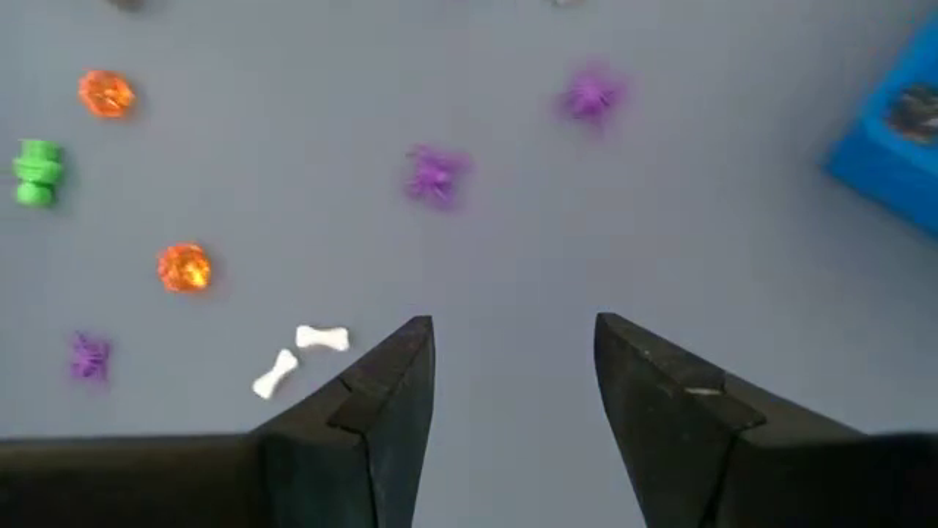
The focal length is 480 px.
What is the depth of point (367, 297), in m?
0.220
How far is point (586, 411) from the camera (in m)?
0.200
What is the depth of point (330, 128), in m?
0.227
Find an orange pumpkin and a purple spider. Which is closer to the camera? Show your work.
Orange pumpkin: at (106, 94), depth ≈ 24.6 cm
Purple spider: at (441, 166), depth ≈ 21.5 cm
Depths: 21.5 < 24.6
Closer to the camera: purple spider
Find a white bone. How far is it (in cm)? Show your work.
Position in the image: (285, 365)
Edge pixels: (257, 393), (293, 354)
Span in the image = √((293 − 257)² + (393 − 354)²) = 53 px
Physical span ≈ 2.6 cm
Distance = focal length × physical span ÷ span in the image = 480 × 2.6 ÷ 53 = 23.5 cm
